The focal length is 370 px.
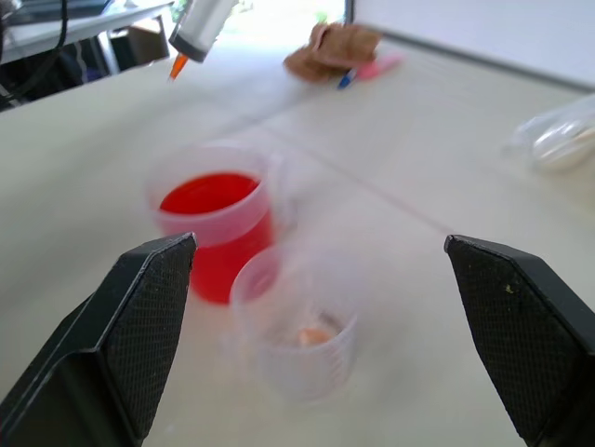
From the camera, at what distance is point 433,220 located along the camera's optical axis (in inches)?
13.76

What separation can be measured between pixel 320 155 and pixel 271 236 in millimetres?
199

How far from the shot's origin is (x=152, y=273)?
0.07 meters

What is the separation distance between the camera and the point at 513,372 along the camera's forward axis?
0.07m

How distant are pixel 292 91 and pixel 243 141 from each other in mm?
158

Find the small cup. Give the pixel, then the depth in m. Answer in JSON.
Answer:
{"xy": [297, 326], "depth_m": 0.276}

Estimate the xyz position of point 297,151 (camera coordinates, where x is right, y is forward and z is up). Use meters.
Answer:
(0.007, 0.462, 0.090)

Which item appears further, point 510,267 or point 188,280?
point 188,280

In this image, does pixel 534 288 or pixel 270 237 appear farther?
pixel 270 237

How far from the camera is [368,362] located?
0.25 meters

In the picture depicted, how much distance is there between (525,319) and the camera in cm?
6.8

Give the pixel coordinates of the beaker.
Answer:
[216, 224]

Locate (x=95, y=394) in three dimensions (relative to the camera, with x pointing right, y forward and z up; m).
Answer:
(-0.031, 0.058, -0.027)

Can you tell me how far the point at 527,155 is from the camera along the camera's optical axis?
40.4 centimetres

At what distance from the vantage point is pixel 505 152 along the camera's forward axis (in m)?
0.42

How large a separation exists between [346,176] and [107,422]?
37.3 centimetres

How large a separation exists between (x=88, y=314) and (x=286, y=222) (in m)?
0.31

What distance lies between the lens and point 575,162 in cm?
38.4

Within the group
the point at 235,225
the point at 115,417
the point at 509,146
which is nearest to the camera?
the point at 115,417
